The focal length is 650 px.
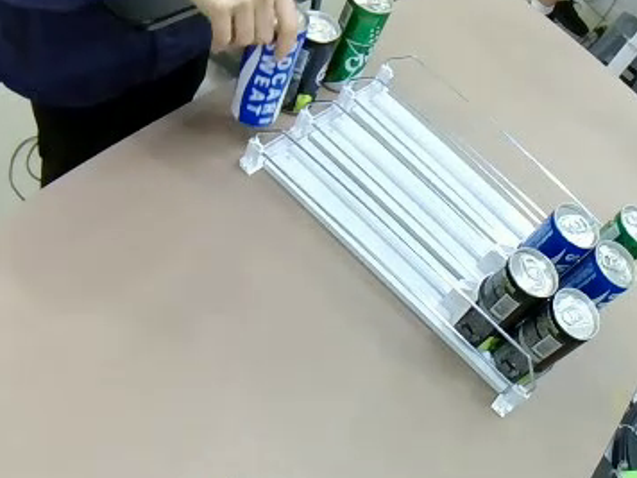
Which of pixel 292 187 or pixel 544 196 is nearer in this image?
pixel 292 187

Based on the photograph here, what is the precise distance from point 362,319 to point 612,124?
1.969ft

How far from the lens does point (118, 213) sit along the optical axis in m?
0.61

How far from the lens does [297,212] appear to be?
2.208ft

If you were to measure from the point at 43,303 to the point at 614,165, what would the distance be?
789mm

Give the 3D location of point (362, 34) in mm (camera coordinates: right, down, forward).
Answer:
(46, -233, 716)

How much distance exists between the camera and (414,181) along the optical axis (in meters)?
0.74

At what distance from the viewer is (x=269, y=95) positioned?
64.8 cm

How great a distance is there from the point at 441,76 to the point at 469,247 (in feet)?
0.95

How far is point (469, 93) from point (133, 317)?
1.834 feet

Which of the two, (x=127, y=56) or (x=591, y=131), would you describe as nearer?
(x=127, y=56)

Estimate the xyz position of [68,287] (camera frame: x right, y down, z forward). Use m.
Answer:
(-0.227, 0.039, 0.559)

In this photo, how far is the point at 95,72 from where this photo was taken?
76.5cm

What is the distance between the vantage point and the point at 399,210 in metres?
0.71

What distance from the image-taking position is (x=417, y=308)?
643 millimetres

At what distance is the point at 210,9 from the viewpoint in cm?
53.4

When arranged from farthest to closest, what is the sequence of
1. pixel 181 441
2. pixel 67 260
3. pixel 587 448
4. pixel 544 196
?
pixel 544 196
pixel 587 448
pixel 67 260
pixel 181 441

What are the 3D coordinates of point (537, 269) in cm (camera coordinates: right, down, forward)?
(19.6, 2.5, 55.7)

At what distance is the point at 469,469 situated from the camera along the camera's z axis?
570 mm

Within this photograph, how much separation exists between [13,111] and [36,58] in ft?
3.83

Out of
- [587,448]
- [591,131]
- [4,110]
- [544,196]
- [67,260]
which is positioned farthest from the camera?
[4,110]

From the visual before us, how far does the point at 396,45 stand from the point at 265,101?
311 mm

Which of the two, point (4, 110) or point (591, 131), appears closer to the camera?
point (591, 131)
